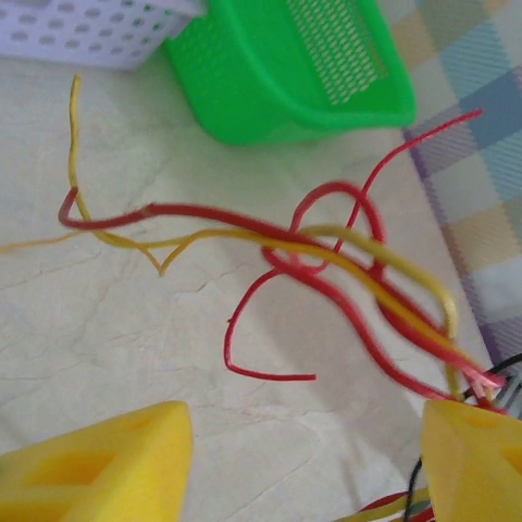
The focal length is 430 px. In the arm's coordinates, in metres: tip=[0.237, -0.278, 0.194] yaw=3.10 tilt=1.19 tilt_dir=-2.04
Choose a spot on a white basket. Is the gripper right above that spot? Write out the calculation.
White basket: pixel (102, 33)
Going straight down, the gripper lands at: (33, 476)
Offset right in the image: about -0.050 m, ignoring height (the point only appears right of the landing spot because of the viewpoint)
Offset up in the image: about 0.235 m
Image right, in the arm's axes = (cos(yaw), sin(yaw)) = (cos(3.10), sin(3.10)) = (-0.999, 0.042)
Image up, in the arm's axes = (-sin(yaw), cos(yaw)) = (-0.042, -0.999)
Move = offset right * image right + offset up * image up = -0.050 * (-0.999, 0.042) + 0.235 * (-0.042, -0.999) = (0.040, -0.237) m
New position = tip + move = (0.237, -0.278) + (0.040, -0.237) = (0.277, -0.515) m
Length of the move = sqrt(0.040^2 + (-0.237)^2) = 0.240 m
Lined up (within 0.02 m)? 0.240 >= 0.02, so no
